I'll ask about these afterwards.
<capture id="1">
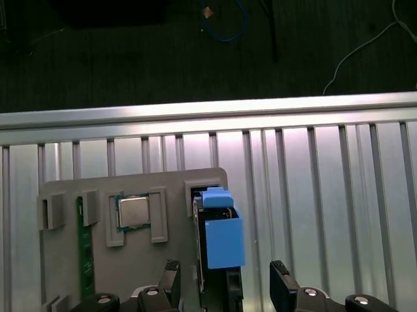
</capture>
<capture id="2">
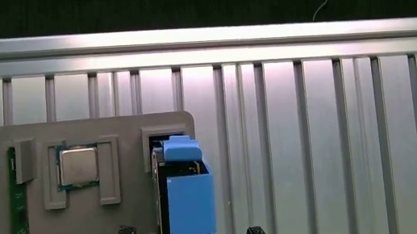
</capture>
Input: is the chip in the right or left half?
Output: left
